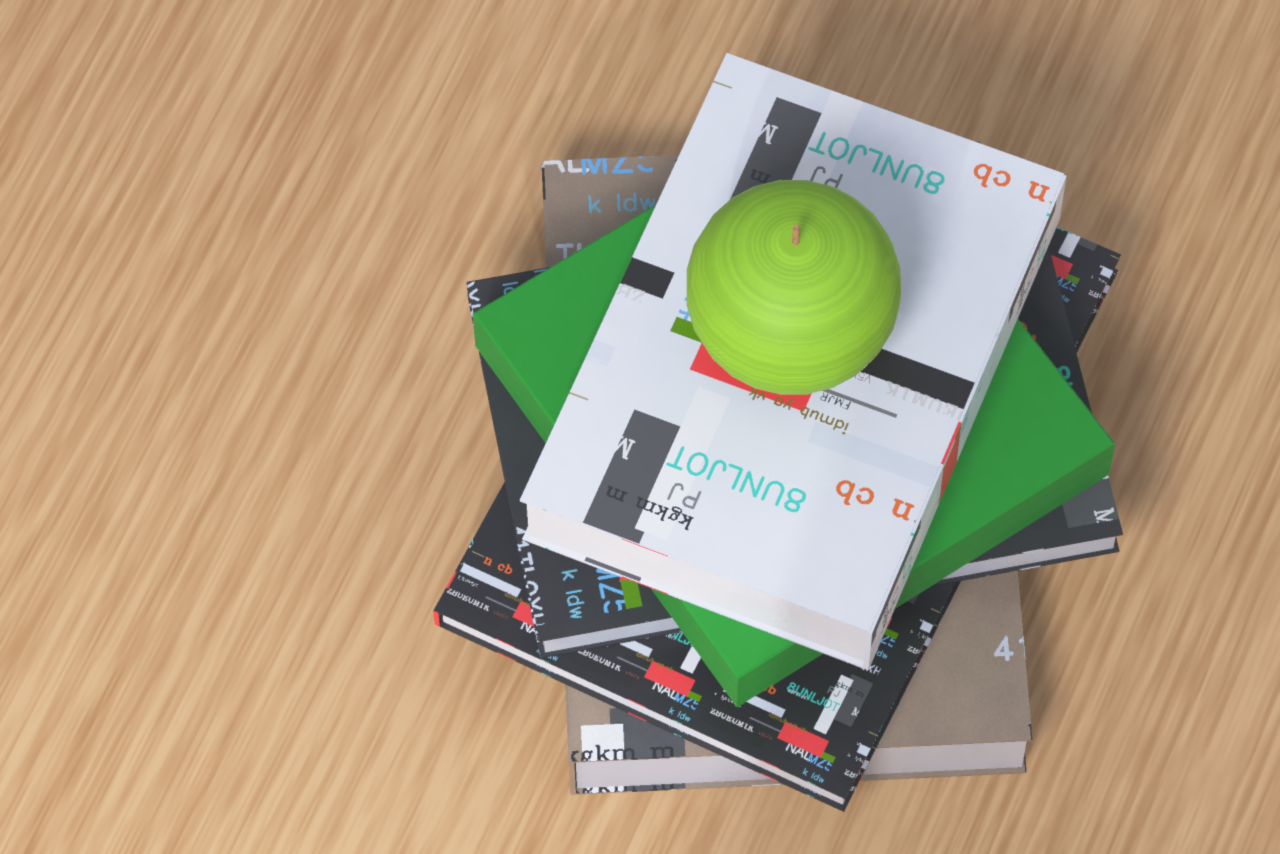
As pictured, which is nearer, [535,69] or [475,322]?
[475,322]

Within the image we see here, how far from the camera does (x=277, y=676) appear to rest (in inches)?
69.60

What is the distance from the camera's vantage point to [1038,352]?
1.72m

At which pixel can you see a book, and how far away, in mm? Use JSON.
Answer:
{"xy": [794, 469], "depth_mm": 1666}

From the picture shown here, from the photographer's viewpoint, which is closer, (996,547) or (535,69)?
(996,547)

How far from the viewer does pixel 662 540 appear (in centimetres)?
165.5

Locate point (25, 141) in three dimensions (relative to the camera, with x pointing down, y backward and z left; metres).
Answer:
(-0.107, -1.859, 0.230)

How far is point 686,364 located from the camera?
5.519ft

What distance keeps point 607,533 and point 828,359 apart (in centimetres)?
9.6

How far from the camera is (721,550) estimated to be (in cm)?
165.3

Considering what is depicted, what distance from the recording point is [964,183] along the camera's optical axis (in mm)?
1711

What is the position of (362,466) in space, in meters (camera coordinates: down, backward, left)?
(0.014, -1.802, 0.101)

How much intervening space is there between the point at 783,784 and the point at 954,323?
18.1cm

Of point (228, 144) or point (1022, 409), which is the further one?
point (228, 144)

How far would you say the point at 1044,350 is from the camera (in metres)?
1.75

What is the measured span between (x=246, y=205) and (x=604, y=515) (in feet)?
0.84

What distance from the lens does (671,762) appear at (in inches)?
68.09

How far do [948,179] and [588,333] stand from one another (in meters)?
0.14
